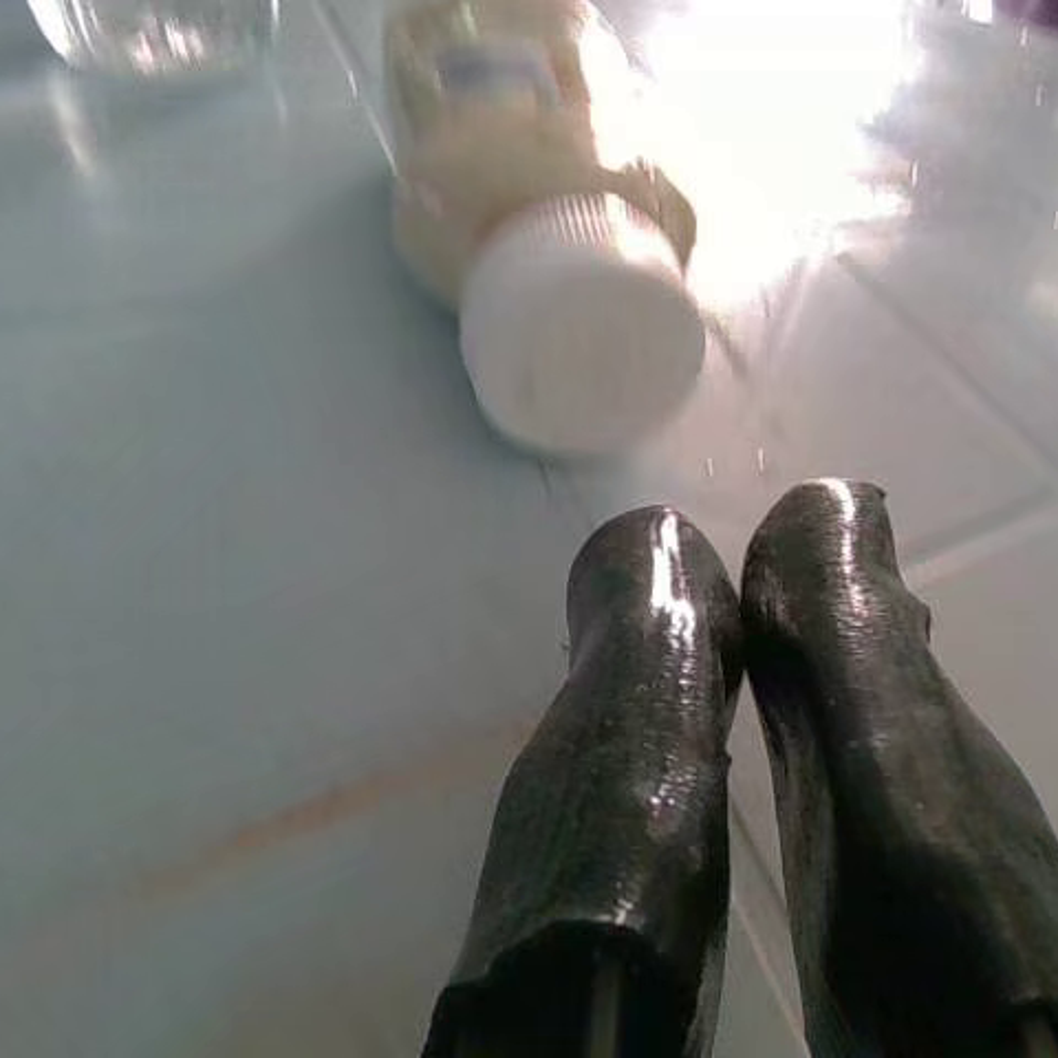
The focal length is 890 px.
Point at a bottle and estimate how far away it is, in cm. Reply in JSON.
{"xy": [541, 221], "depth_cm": 13.1}
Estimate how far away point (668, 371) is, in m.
0.14
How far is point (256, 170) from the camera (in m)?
0.21
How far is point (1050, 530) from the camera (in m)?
0.17
